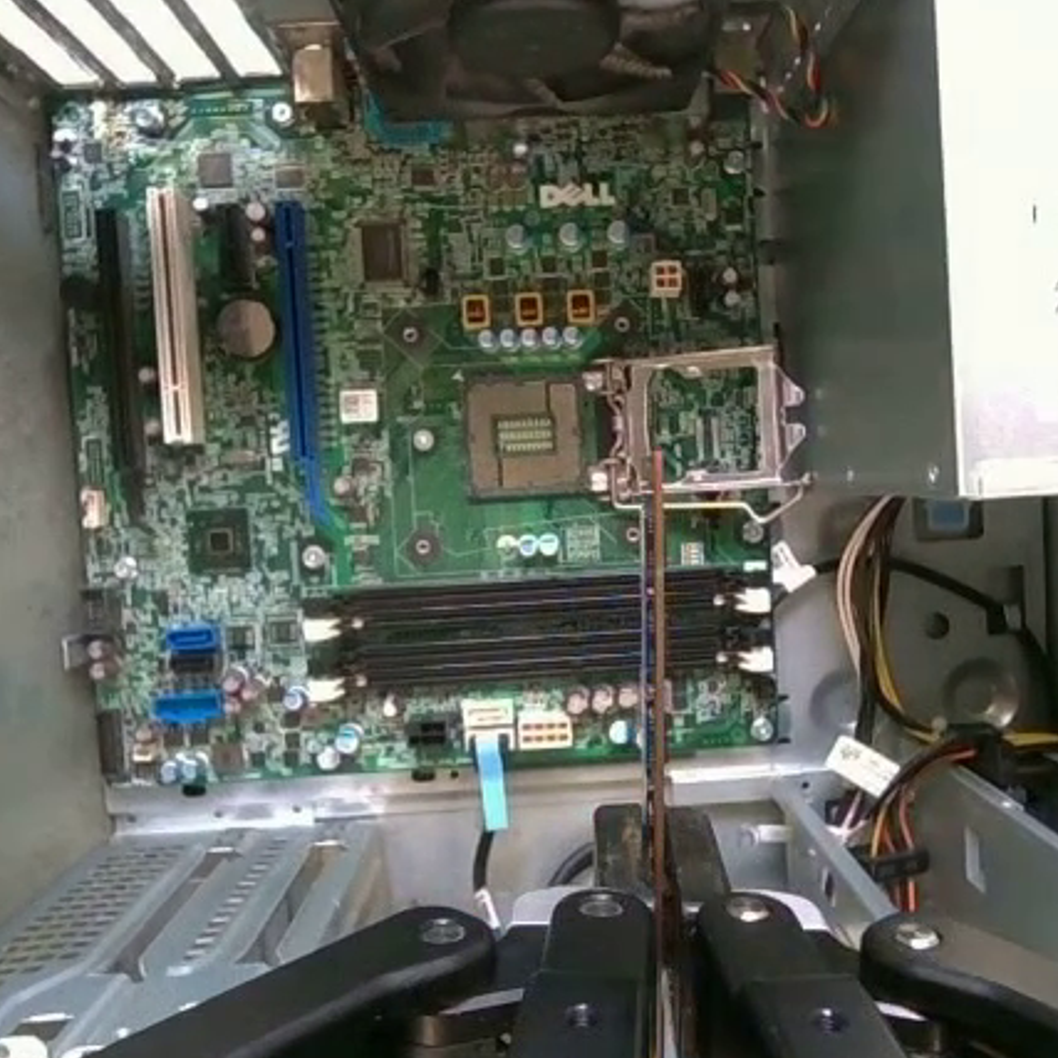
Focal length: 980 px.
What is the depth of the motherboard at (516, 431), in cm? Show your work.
Actual size: about 24.6 cm
Edge pixels: (81, 444), (789, 423)
Size in the image = sqrt((789 - 81)^2 + (444 - 423)^2) = 708 px
Distance from the camera = focal length * actual size / size in the image = 980 * 24.6 / 708 = 34.1 cm
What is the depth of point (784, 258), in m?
0.35
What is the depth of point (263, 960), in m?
0.27
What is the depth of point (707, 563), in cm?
35.4
